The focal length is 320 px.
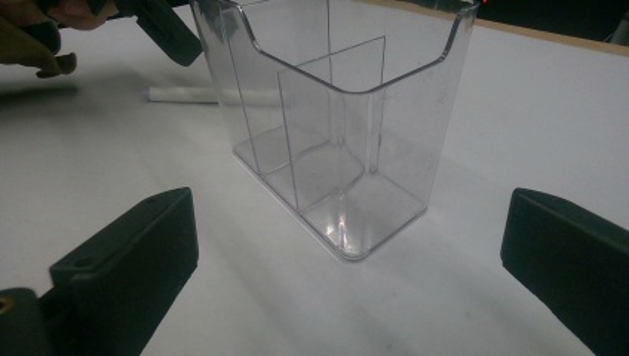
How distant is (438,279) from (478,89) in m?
0.20

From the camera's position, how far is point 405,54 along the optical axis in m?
0.15

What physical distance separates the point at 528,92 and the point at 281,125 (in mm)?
235

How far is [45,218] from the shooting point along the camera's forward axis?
0.595 ft

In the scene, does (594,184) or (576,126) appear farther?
(576,126)

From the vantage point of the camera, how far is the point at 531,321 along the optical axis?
0.418 feet

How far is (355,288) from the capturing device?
0.464 feet

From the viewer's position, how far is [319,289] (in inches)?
5.57

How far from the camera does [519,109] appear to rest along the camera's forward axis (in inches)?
9.72

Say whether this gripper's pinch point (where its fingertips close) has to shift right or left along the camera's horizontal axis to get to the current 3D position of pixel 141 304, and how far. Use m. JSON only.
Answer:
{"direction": "left", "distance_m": 0.043}

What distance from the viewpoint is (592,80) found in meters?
0.27

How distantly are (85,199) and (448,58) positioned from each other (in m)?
0.21

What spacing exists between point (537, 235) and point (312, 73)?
14.5cm

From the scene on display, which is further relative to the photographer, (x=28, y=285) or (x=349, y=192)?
(x=28, y=285)

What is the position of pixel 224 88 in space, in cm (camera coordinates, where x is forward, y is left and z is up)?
(17.6, 4.8, 5.0)

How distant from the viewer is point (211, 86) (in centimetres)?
30.6

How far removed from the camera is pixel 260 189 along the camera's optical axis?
0.19 meters

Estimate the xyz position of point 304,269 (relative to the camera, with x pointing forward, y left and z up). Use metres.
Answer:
(0.150, 0.004, -0.042)

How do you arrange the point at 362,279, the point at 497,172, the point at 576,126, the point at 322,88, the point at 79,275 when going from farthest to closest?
the point at 576,126 → the point at 497,172 → the point at 362,279 → the point at 322,88 → the point at 79,275

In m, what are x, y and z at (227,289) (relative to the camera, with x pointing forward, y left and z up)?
(0.143, 0.038, -0.050)

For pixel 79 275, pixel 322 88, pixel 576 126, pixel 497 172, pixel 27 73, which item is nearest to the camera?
pixel 79 275

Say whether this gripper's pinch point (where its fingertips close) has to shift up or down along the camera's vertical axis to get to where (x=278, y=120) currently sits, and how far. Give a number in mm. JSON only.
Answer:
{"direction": "up", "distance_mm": 33}

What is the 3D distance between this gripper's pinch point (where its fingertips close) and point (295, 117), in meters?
0.04

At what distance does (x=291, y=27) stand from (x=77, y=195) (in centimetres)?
16.7

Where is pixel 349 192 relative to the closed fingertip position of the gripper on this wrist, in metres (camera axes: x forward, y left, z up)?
(0.011, -0.005, 0.003)

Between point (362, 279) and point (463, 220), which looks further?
point (463, 220)

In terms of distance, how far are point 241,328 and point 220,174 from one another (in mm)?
104
